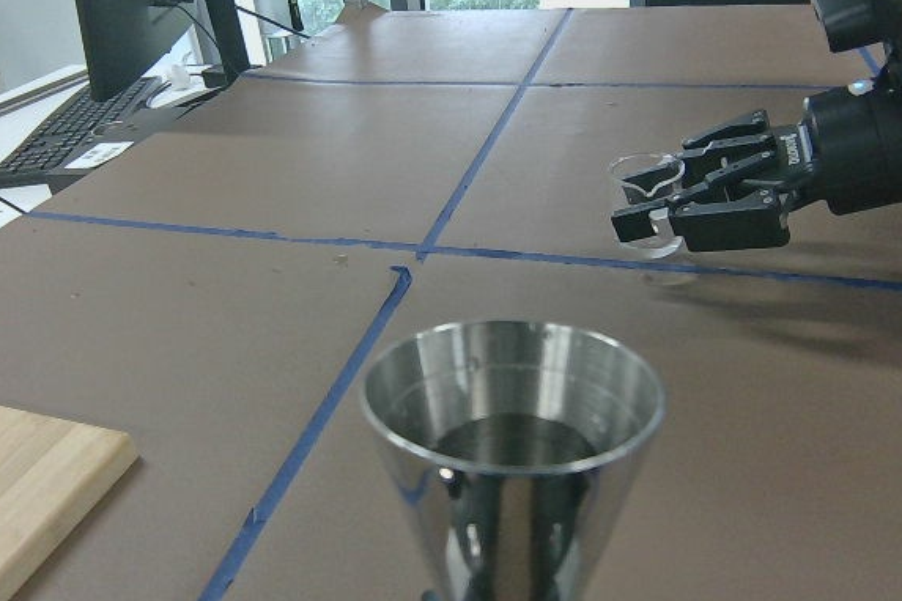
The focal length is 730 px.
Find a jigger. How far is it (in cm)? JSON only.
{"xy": [517, 425], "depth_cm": 20.3}
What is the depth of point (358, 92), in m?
0.931
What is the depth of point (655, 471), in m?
0.363
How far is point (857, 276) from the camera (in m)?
0.490
